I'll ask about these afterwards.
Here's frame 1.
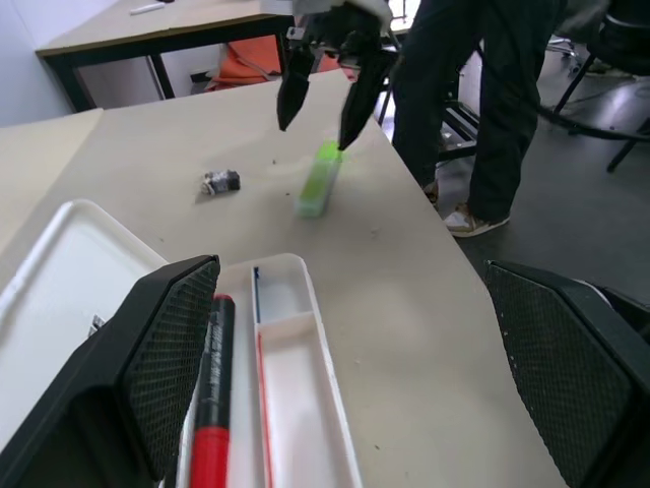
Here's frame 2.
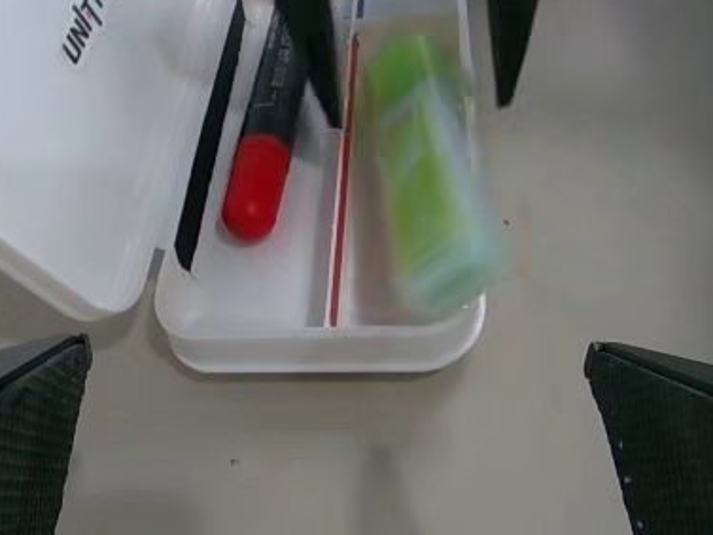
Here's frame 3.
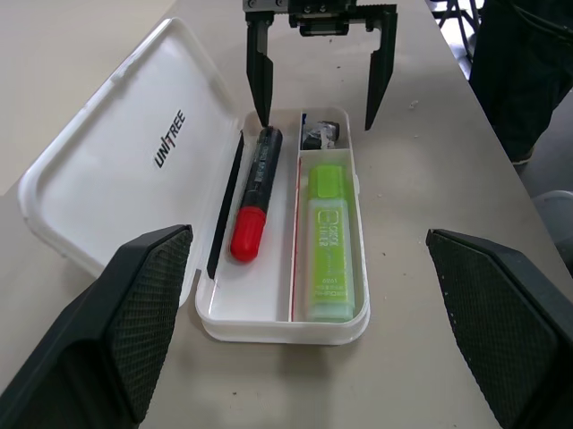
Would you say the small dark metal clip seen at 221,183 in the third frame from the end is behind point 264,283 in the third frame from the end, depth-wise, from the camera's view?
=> Yes
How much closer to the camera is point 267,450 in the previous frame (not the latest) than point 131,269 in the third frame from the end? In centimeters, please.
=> 5.0 centimeters
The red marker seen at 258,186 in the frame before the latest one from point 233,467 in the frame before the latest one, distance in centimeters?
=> Approximately 8.5 centimeters
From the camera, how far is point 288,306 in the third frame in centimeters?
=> Approximately 18.5 centimeters
